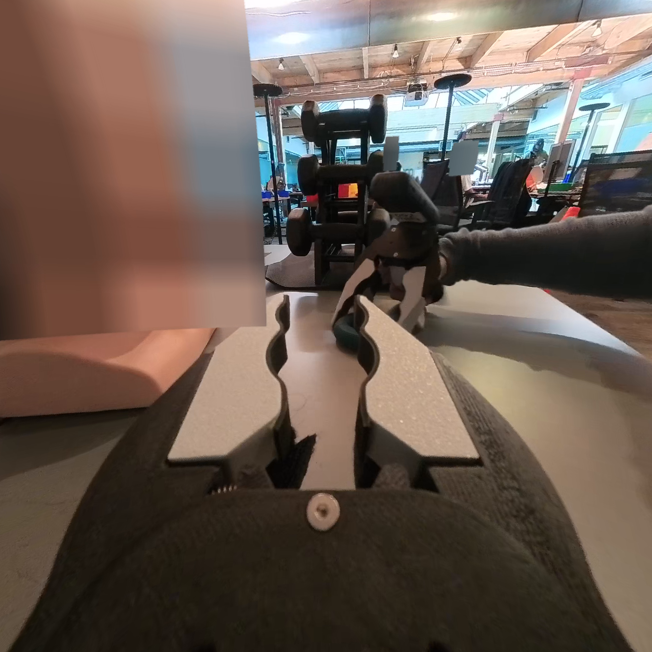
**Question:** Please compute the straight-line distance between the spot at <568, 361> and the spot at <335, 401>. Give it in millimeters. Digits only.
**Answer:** 240

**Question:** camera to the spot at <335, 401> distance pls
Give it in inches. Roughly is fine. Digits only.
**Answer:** 9

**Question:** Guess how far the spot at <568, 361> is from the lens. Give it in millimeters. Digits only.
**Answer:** 275

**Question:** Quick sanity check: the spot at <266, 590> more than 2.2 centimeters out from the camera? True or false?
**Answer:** true

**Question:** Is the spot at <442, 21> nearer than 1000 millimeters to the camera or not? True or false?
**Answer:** false

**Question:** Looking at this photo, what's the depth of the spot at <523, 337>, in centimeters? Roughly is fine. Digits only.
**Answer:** 32

